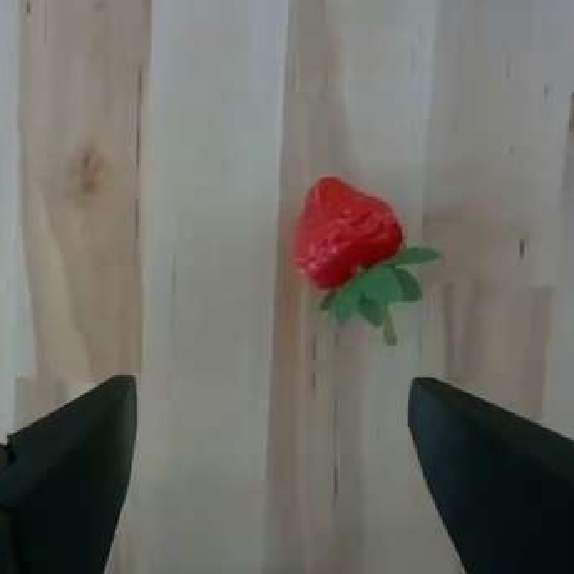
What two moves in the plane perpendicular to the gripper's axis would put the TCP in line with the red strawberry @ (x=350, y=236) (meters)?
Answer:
0.03 right; 0.02 up
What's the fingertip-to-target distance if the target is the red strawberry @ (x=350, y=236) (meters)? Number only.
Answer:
0.06
